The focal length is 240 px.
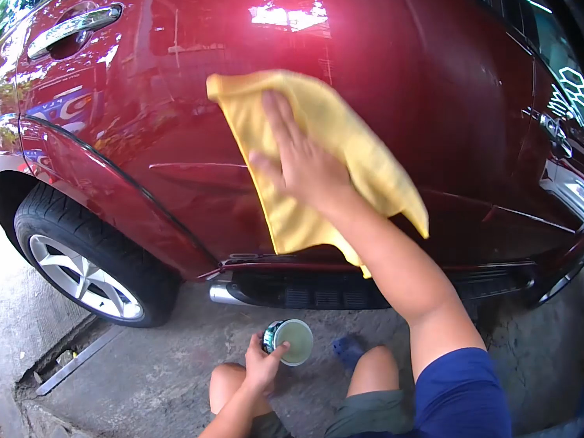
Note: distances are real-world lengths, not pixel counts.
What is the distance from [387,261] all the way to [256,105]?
272mm

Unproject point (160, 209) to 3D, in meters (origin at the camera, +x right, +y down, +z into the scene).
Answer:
(-0.256, -0.020, 0.421)

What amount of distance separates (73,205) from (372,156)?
0.69 m

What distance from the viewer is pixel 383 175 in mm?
284

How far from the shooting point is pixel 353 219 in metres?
0.32

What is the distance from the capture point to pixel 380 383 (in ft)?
1.61

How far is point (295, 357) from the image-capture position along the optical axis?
50.0cm

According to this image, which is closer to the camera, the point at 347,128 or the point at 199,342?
the point at 347,128

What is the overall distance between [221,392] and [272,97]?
0.60 metres

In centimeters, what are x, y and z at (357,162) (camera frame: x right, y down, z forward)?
(8.4, -7.1, 29.2)

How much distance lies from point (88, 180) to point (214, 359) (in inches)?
34.35

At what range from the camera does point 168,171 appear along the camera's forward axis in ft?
1.27

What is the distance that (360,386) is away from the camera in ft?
1.65

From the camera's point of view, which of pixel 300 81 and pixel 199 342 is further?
pixel 199 342

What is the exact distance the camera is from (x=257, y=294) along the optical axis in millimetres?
734

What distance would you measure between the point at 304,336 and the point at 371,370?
22.6 cm

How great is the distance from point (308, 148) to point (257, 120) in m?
0.08

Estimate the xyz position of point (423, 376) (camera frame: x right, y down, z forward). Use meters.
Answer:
(0.160, 0.185, 0.210)

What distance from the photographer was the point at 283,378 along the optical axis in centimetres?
87.5

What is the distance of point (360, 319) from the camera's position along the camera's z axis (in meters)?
1.11
